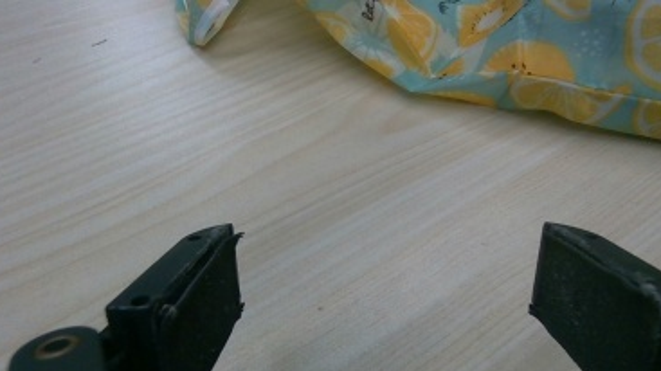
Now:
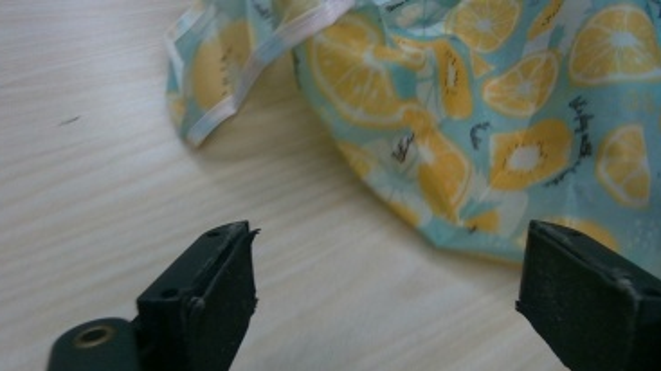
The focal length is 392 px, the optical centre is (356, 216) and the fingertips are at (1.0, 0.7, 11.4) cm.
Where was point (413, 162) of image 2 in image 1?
[381, 18]
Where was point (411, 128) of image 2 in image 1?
out of view
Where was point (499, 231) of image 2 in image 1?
[464, 70]
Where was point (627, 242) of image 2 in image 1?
[576, 53]
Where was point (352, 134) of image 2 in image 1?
[326, 3]
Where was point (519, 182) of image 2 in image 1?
[483, 35]
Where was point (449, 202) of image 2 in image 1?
[419, 55]
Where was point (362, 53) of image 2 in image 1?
out of view
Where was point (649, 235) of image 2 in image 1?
[595, 43]
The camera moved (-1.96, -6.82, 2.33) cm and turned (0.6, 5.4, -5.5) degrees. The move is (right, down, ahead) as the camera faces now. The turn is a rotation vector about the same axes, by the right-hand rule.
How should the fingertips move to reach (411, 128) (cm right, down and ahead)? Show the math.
Match in image 1: out of view, so can't triangulate
Depth by eye ≈ 17.3 cm
Right of the camera = (x - centre x) · depth / focal length = (411 - 356) · 17.3 / 392 = 2.4 cm
Down from the camera = (y - centre y) · depth / focal length = (128 - 216) · 17.3 / 392 = -3.9 cm
From the fingertips = (right, down, depth) - fingertips = (2.4, -3.9, 17.3) - (1.0, 0.7, 11.4) = (1.4, -4.6, 5.9) cm
Between the fingers? no
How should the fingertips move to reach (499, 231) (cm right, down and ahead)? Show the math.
Match in image 1: (464, 70)
Lens distortion: small
Without the rotation = (464, 70) rotated by (-0.6, -5.4, 5.5) degrees = (438, 87)
Parallax in y = 87 - 231 = -144 px
Pixels from centre = 87 - 216 = -129 px
Depth = (focal length · move down - pixels from centre · move ahead) / parallax = (392 · (-6.82) - (-129) · 2.33) / (-144) = (-2673.44 - (-300.57)) / (-144) = -2372.87 / (-144) = 16.5 cm
Right of the camera = (x - centre x) · depth / focal length = (499 - 356) · 16.5 / 392 = 6.0 cm
Down from the camera = (y - centre y) · depth / focal length = (231 - 216) · 16.5 / 392 = 0.6 cm
From the fingertips = (right, down, depth) - fingertips = (6.0, 0.6, 16.5) - (1.0, 0.7, 11.4) = (5.0, -0.1, 5.1) cm
Between the fingers? no
